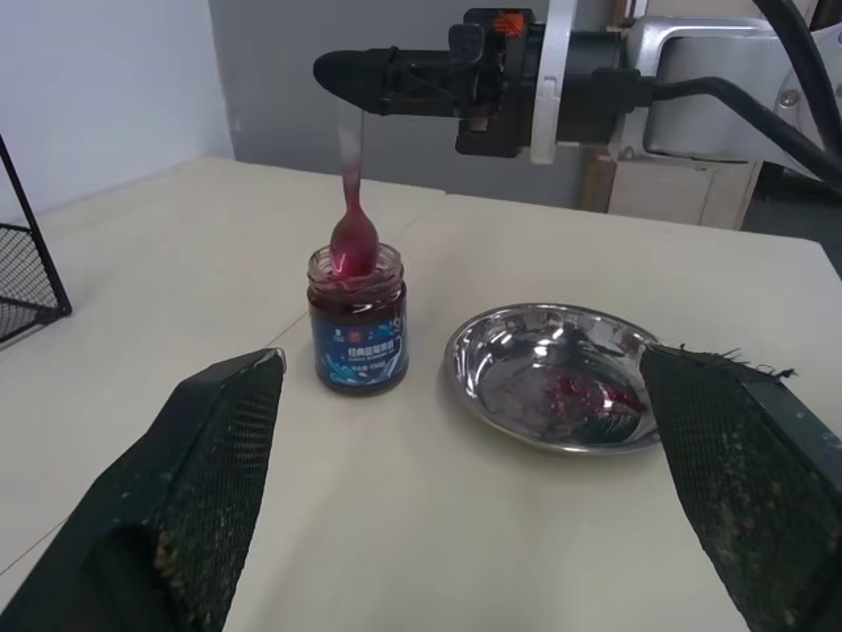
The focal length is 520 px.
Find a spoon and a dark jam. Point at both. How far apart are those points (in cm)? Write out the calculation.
Spoon: pixel (355, 242), depth ≈ 28.0 cm
Dark jam: pixel (358, 312), depth ≈ 27.9 cm
Gap in the image plane ≈ 3.7 cm
Depth gap = 28.0 − 27.9 = 0.1 cm
Straight-line distance = √(gap in the image plane² + depth gap²) = √(3.7² + 0.1²) = 3.7 cm
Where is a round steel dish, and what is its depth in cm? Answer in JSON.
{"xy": [547, 371], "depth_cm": 33.0}
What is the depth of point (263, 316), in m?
0.38
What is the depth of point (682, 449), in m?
0.09
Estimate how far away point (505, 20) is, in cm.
20.7
